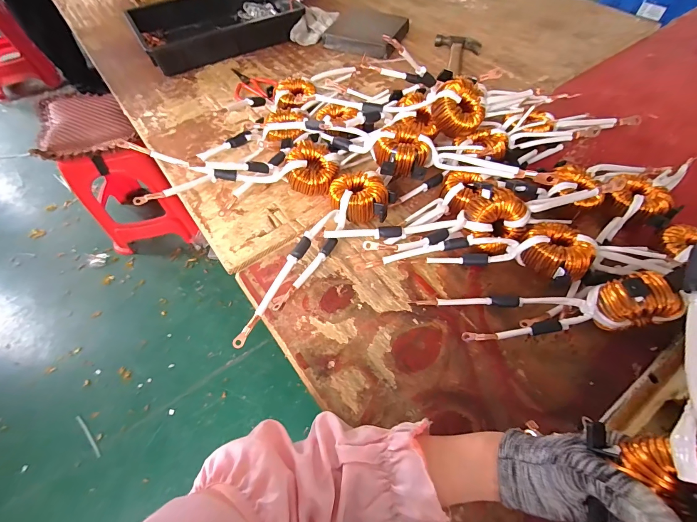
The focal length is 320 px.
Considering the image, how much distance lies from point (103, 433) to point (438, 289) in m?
1.058

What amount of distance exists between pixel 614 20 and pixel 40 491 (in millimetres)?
1885

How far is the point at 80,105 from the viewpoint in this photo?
3.299 feet

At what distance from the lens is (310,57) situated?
721 millimetres

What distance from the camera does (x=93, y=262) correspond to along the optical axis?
1.191 m

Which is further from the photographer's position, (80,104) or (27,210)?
(27,210)

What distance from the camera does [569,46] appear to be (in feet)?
2.422

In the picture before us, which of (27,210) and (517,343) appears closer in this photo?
(517,343)

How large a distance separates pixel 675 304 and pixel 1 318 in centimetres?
167.4

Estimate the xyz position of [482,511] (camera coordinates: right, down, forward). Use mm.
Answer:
(121, 226, 294)

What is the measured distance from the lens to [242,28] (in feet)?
2.296

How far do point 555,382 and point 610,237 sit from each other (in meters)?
0.236

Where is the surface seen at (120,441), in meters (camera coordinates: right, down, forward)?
(-0.644, 0.509, 0.917)

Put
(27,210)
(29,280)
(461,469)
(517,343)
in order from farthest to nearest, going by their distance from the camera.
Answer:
(27,210), (29,280), (517,343), (461,469)

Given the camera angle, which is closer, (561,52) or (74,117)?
(561,52)

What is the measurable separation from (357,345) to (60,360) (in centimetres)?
114.5

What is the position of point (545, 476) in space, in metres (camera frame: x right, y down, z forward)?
(0.136, 0.149, 0.225)

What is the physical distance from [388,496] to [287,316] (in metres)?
0.213

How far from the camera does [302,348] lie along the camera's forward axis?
377mm

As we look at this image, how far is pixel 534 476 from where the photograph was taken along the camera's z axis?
233mm

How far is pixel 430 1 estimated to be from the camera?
34.15 inches

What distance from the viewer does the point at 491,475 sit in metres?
0.257

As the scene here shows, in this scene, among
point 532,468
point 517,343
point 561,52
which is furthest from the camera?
point 561,52
